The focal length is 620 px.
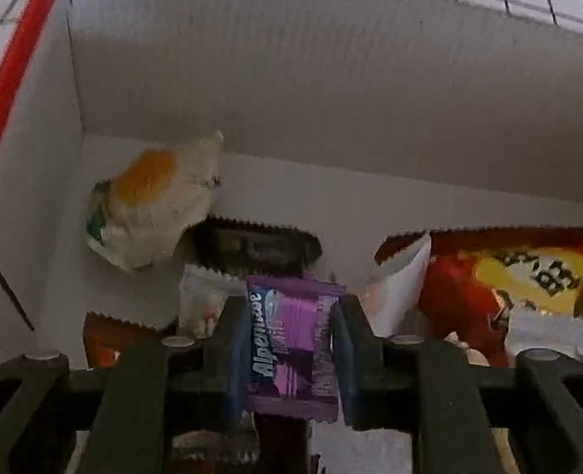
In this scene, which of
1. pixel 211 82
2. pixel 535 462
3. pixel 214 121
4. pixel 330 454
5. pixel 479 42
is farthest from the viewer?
pixel 214 121

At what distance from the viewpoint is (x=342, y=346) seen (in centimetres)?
11.5

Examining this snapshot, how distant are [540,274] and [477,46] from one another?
8.6 cm

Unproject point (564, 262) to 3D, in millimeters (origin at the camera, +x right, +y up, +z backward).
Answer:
(100, -11, -212)

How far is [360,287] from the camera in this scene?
0.256 meters

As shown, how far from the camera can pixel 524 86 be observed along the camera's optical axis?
0.226 meters

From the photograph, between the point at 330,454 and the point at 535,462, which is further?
the point at 330,454

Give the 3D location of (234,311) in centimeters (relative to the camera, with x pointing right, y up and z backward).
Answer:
(-1.1, -1.5, -12.0)

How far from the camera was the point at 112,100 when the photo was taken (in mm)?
243

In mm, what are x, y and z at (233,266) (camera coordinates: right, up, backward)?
(-20, -10, -214)

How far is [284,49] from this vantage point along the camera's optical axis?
21.8 cm

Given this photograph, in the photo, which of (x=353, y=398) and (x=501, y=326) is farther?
(x=501, y=326)

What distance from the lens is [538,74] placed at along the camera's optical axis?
0.220 meters

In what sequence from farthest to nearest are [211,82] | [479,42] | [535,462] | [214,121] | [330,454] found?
[214,121] > [211,82] > [479,42] > [330,454] > [535,462]

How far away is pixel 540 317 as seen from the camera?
18.4 centimetres

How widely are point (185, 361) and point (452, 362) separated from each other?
0.139 feet

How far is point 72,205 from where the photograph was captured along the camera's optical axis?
24.8 cm

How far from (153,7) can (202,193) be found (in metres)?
0.071

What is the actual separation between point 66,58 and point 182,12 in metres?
0.047

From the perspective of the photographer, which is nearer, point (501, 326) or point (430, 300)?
point (501, 326)

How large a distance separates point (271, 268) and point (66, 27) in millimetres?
113

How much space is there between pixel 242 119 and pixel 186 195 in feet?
0.155

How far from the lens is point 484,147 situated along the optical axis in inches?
10.24
